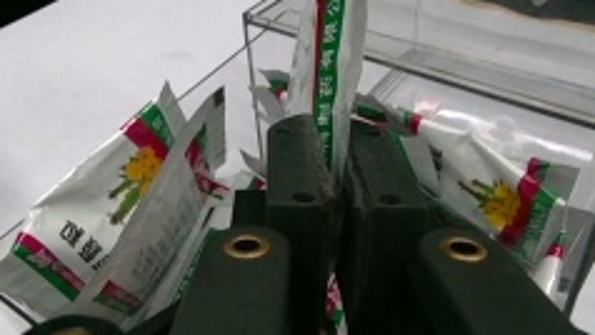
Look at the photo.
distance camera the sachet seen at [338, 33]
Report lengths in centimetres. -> Around 10.2 cm
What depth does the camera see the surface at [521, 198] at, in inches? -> Around 7.7 in
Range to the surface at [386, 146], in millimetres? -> Around 99 mm
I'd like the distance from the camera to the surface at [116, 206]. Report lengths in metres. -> Around 0.178 m
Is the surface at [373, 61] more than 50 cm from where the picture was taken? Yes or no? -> No
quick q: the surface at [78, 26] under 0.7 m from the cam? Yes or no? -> Yes
